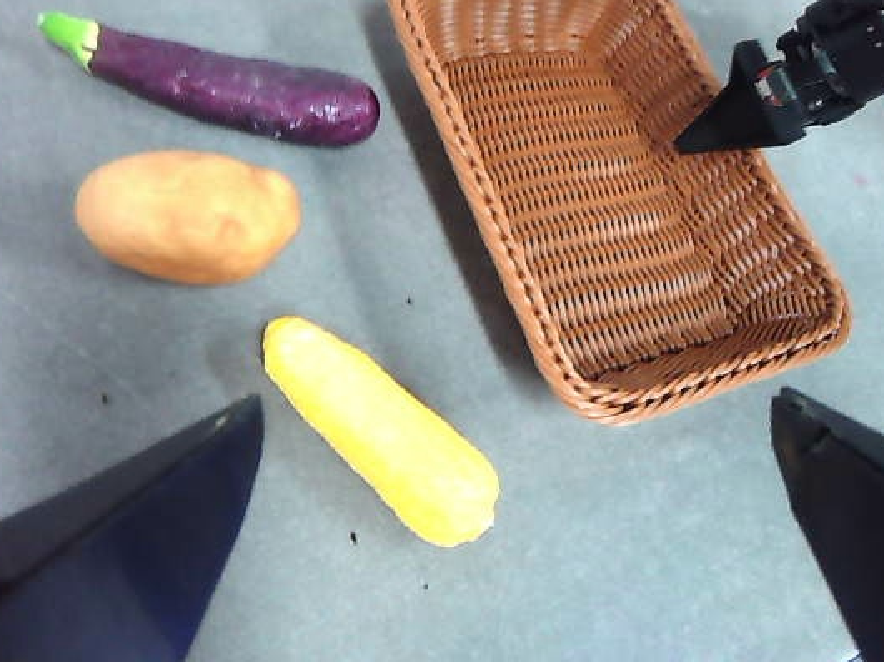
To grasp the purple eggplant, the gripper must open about 1.4 in.
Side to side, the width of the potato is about 2.4 in.
